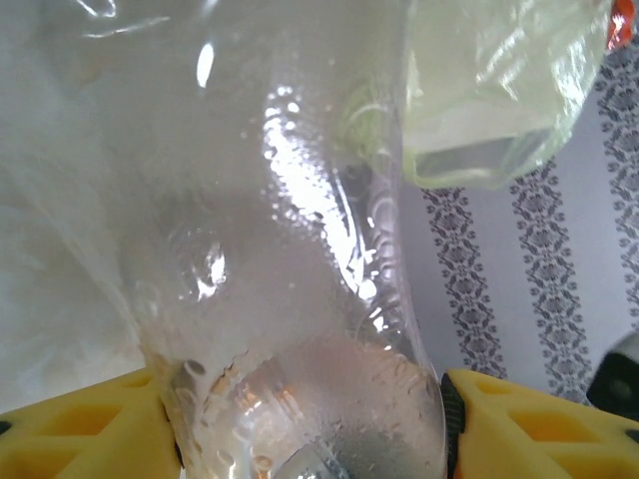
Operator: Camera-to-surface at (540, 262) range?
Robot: Around 25.3 inches.
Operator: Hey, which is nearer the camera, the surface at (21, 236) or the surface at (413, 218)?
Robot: The surface at (21, 236).
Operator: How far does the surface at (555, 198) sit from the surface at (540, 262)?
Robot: Around 4.3 inches.
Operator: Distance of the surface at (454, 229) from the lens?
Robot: Around 26.5 inches.
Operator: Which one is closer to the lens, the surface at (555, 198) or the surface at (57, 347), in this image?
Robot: The surface at (57, 347).
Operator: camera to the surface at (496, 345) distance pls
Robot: Around 27.7 inches.
